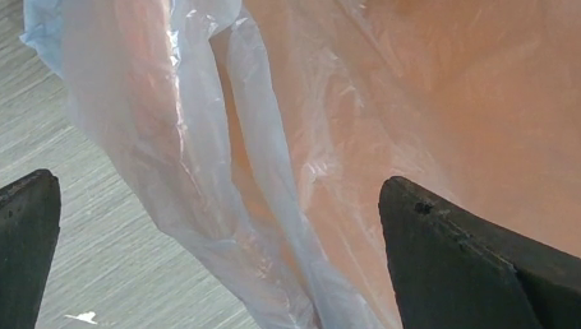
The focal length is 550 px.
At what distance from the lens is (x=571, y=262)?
9.2 centimetres

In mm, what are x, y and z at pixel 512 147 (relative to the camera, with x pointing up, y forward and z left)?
(10, 305, -115)

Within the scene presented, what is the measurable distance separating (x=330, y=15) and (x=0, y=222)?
28.6cm

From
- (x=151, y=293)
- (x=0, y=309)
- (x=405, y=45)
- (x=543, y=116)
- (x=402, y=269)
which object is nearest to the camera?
(x=0, y=309)

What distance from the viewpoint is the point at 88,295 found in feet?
1.250

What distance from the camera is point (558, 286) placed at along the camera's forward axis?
3.03 inches

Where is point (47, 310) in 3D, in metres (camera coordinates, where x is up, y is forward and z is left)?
(-0.100, 0.371, 0.167)

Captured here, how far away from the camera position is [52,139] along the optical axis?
0.335 metres

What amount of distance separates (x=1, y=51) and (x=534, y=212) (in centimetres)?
30.1

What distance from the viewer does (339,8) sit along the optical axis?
360mm

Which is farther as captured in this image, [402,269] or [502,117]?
[502,117]

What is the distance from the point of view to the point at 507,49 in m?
0.319

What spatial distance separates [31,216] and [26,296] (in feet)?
0.059

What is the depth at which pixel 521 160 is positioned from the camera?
0.299 m

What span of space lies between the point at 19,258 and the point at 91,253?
0.888ft

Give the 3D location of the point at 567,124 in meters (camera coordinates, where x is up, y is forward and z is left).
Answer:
(0.021, 0.290, -0.137)

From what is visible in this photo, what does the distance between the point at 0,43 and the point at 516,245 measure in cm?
30.4

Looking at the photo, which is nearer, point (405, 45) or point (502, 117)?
point (502, 117)

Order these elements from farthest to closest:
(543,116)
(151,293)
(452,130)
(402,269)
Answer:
1. (151,293)
2. (452,130)
3. (543,116)
4. (402,269)

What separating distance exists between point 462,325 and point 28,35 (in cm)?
29.0

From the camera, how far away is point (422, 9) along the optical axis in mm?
357

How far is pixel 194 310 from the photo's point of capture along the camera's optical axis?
0.423m

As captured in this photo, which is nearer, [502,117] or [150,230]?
[502,117]
